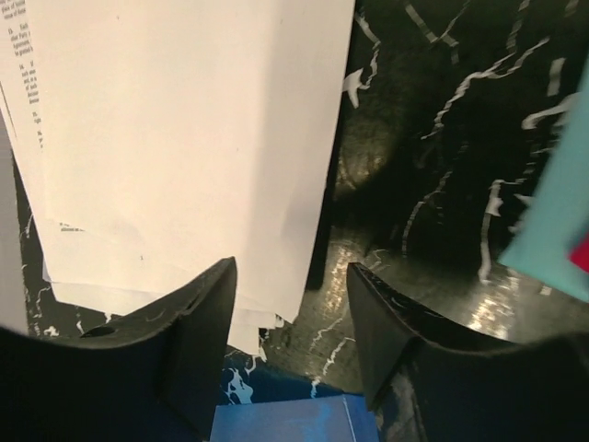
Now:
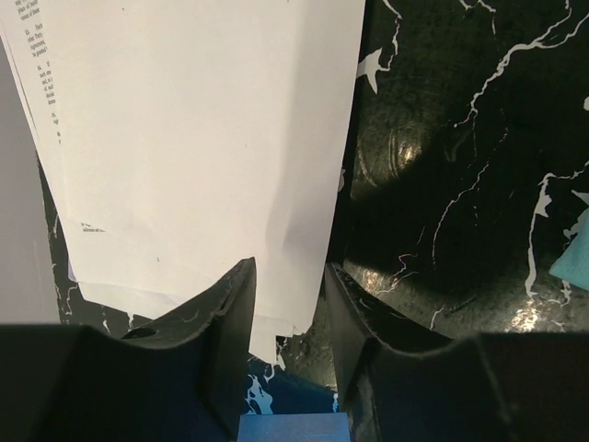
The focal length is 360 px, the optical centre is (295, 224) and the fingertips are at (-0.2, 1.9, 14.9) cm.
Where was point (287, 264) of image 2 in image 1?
[278, 259]
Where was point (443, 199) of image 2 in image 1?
[411, 200]
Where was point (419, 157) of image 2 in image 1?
[391, 164]
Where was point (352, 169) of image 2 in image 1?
[335, 173]
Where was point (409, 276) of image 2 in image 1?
[383, 269]
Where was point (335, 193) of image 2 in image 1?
[319, 195]
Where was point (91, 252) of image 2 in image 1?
[69, 252]
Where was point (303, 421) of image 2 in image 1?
[282, 408]
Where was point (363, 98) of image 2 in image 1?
[344, 111]
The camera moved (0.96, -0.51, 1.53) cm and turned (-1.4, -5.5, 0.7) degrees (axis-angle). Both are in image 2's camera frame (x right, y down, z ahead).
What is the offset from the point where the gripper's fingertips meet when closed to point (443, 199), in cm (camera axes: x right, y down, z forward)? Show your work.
In image 1: (411, 200)
Lens distortion: small, but the parallax is too slight for a reliable depth
Depth: about 13.0 cm
Right of the camera = (x - centre x) * depth / focal length = (443 - 295) * 13.0 / 360 = 5.3 cm
Down from the camera = (y - centre y) * depth / focal length = (199 - 224) * 13.0 / 360 = -0.9 cm
From the fingertips = (right, down, depth) - fingertips = (5.3, -0.9, 13.0) - (-0.2, 1.9, 14.9) = (5.5, -2.8, -1.9) cm
Would closing now pinch that exact spot? no
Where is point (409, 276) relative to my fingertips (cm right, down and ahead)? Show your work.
In image 1: (383, 269)
Lens distortion: small
With the camera's turn undone = (383, 269) rotated by (1.4, 5.5, -0.7) degrees = (421, 260)
Shift in y = 260 - 276 = -16 px
Pixels from centre = 260 - 224 = 36 px
Depth = (focal length * move down - pixels from centre * move ahead) / shift = (360 * (-0.51) - 36 * 1.53) / (-16) = (-183.6 - 55.08) / (-16) = -238.68 / (-16) = 14.9 cm
Right of the camera = (x - centre x) * depth / focal length = (409 - 295) * 14.9 / 360 = 4.7 cm
Down from the camera = (y - centre y) * depth / focal length = (276 - 224) * 14.9 / 360 = 2.2 cm
From the fingertips = (right, down, depth) - fingertips = (4.7, 2.2, 14.9) - (-0.2, 1.9, 14.9) = (4.9, 0.3, 0.0) cm
Would closing now pinch that exact spot? maybe
